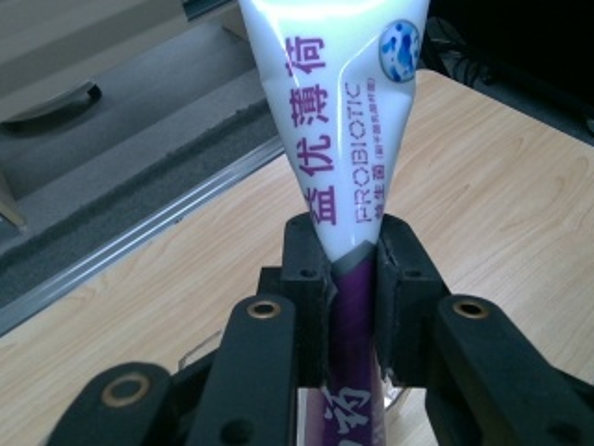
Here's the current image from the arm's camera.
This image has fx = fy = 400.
Quick one: depth of the surface at (110, 285), in centimeters? Digits only.
40.9

Estimate depth: the surface at (43, 264). Give it in centimeters. Digits only.
124.7

How much distance separates the camera from the surface at (173, 158), in centimeters? Digits only.
145.2

Which is at a greater distance from the camera, the surface at (193, 88) or the surface at (444, 242)?
surface at (193, 88)

How far is the surface at (429, 168) from me, looking through this camera, in centimeters? Digits only.
44.4

Compute the depth of the surface at (91, 36) in camera coordinates. Give it in centimeters. Digits only.
116.4

